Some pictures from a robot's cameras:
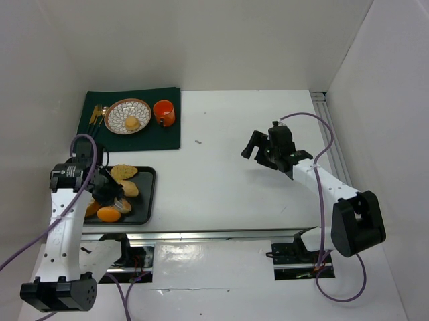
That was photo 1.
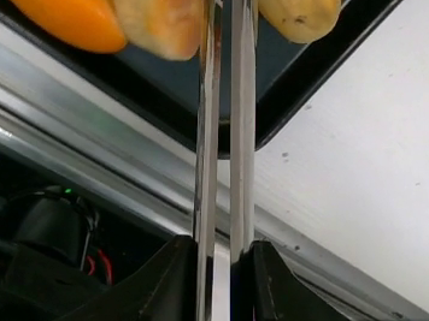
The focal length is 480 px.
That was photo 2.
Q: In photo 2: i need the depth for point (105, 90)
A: 28.0 cm
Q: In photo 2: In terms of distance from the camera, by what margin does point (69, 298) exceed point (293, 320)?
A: 14.5 cm
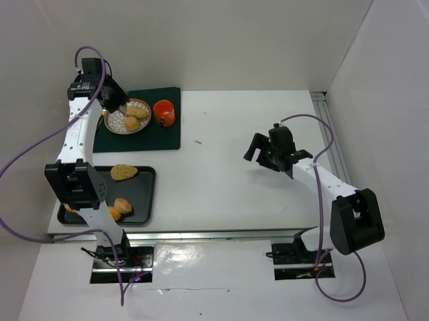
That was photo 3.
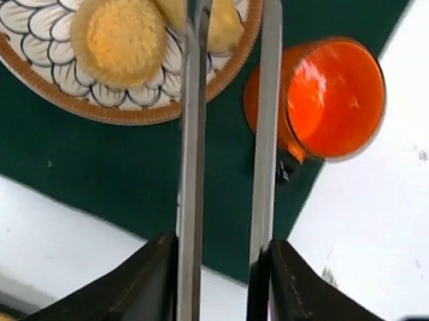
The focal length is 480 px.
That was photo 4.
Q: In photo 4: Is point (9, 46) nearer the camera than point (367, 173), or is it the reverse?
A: point (9, 46)
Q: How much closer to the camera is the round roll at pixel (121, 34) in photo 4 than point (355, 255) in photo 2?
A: 7.7 cm
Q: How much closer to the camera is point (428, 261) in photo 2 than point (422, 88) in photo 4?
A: 6.9 cm
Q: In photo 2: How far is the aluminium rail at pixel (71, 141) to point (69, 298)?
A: 13.8 cm
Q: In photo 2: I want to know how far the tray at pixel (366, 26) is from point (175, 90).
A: 12.3 cm
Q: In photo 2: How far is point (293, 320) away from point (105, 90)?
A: 22.6 cm
